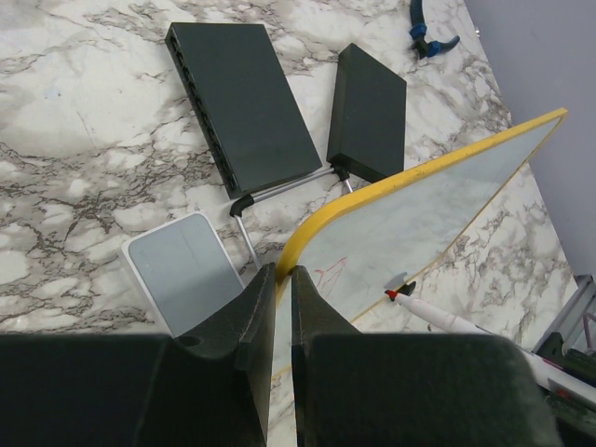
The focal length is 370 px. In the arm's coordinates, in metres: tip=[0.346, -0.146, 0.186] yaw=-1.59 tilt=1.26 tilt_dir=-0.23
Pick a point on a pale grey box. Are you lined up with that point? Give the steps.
Pale grey box: at (182, 267)
Going straight down, the gripper lands at: (284, 274)
Error right in the picture: about -0.002 m
Error up in the picture: about 0.029 m
Picture right, in the arm's axes = (cos(yaw), sin(yaw)) = (cos(-1.59), sin(-1.59)) = (-0.019, -1.000)
Picture up, in the arm's axes = (-sin(yaw), cos(yaw)) = (1.000, -0.019)
Move = error right * picture right + error up * picture up = -0.002 * (-0.019, -1.000) + 0.029 * (1.000, -0.019) = (0.029, 0.001) m
Target = tip + move = (0.346, -0.146) + (0.029, 0.001) = (0.375, -0.145) m
Length of the move = sqrt(0.029^2 + 0.001^2) = 0.029 m
Lined up (within 0.02 m)? 0.029 >= 0.02, so no
